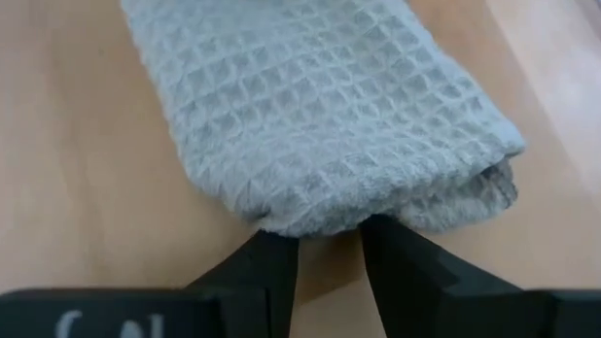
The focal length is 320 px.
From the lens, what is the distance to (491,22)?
15.7 cm

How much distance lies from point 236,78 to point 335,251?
2.68 inches

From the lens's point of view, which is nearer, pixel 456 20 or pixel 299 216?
pixel 299 216

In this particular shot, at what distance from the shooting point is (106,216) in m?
0.10

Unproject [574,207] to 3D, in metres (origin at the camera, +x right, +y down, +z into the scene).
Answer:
(0.120, 0.017, 0.137)

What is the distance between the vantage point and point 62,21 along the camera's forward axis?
0.11 meters

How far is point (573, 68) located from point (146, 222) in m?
0.21

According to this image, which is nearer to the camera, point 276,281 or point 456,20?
point 276,281

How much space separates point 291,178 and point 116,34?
89mm

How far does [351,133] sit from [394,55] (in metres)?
0.04

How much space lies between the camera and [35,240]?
0.10 metres

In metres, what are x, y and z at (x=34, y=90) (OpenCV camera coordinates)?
(-0.090, -0.027, 0.106)

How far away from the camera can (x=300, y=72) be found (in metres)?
0.10

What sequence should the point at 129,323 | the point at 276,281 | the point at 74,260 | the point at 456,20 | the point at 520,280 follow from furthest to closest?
the point at 456,20
the point at 520,280
the point at 74,260
the point at 276,281
the point at 129,323

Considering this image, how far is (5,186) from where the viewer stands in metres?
0.10

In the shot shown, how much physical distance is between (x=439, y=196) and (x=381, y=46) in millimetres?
55

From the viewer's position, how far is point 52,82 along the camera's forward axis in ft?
0.35

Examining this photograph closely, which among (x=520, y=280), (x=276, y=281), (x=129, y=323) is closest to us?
(x=129, y=323)

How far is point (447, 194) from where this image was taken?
10.0cm

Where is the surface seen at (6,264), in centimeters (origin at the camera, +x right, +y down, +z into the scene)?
(-8.7, 2.8, 9.2)

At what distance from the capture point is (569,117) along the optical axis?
150mm

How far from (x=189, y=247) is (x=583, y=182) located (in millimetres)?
171

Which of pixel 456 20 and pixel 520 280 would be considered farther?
pixel 456 20
